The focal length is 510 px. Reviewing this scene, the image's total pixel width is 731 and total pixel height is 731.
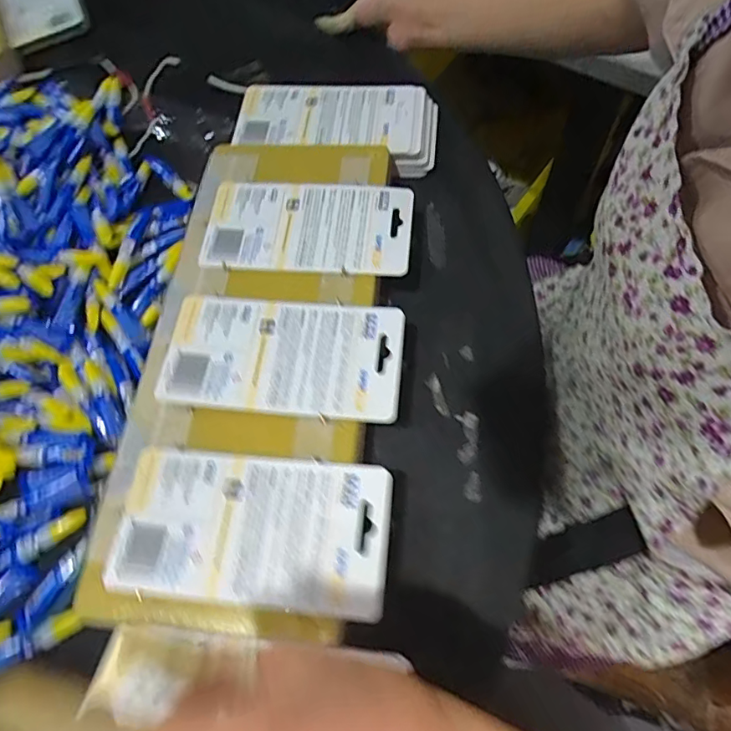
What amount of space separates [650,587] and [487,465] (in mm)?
126

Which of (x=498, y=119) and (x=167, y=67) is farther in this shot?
(x=498, y=119)

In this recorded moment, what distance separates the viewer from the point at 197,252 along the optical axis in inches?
17.00

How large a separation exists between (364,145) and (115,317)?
0.881 feet

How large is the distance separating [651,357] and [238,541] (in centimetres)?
25.4

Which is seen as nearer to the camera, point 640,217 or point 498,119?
point 640,217

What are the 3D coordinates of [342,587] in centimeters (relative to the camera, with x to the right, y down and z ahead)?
(-1.4, 13.1, 30.4)

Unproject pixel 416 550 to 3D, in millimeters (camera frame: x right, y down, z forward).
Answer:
(35, 125, 346)

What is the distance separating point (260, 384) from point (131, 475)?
10.4 centimetres

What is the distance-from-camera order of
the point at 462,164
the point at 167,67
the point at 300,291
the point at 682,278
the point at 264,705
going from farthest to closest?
the point at 167,67, the point at 462,164, the point at 300,291, the point at 682,278, the point at 264,705

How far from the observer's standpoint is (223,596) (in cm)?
30.7

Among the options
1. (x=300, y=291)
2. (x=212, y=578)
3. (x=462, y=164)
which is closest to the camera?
(x=212, y=578)

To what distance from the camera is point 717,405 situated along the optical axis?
0.654ft

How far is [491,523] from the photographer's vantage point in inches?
13.85

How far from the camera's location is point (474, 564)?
0.339 m

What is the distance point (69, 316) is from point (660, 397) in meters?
0.441

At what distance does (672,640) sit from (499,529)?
119 mm

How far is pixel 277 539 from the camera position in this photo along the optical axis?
32.0cm

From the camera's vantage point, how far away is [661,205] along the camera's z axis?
22.6 centimetres

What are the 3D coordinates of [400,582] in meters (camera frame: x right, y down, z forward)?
(0.023, 0.143, 0.338)

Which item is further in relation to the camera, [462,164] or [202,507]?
[462,164]

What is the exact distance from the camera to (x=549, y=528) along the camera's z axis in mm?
408

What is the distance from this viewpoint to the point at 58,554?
361 millimetres
